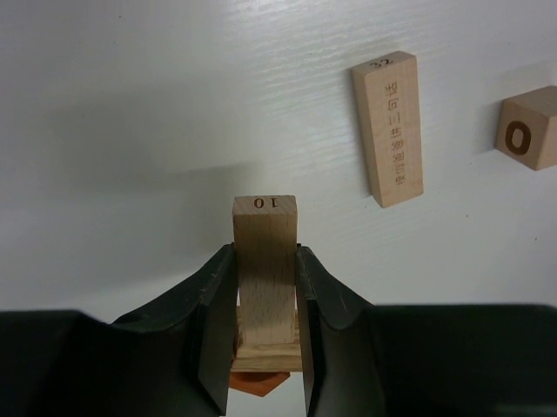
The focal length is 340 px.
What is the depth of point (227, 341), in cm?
10.7
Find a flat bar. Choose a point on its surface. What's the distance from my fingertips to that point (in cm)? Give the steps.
Where the fingertips would meet: pixel (266, 251), depth ≈ 14.9 cm
Flat bar: pixel (387, 129), depth ≈ 16.0 cm
Ahead = object depth − fingertip depth = 16.0 − 14.9 = 1.1 cm
Right of the fingertips ≈ 5.6 cm
Down from the fingertips ≈ -5.6 cm
Total distance = √(ahead² + right² + down²) = √(1.1² + 5.6² + (-5.6)²) = 8.0 cm
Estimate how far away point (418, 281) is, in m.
0.249
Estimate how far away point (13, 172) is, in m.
0.147
